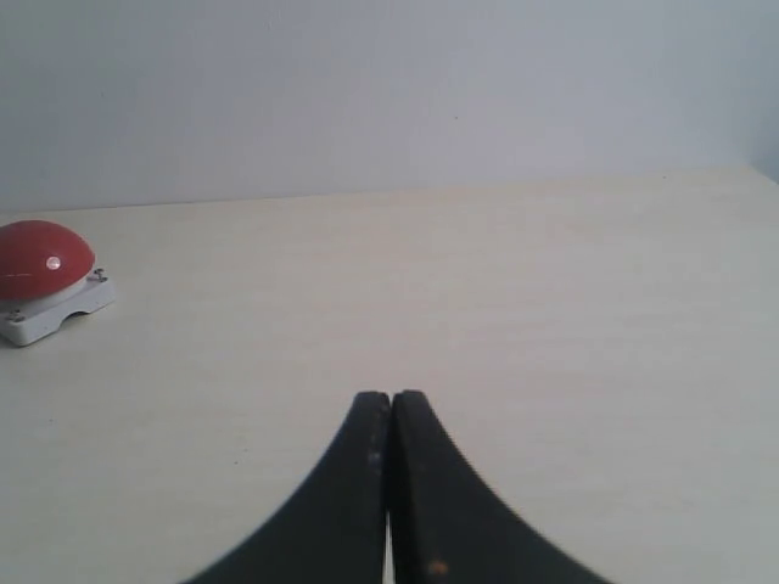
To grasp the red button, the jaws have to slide left.
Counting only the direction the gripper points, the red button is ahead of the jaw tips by 13 in.
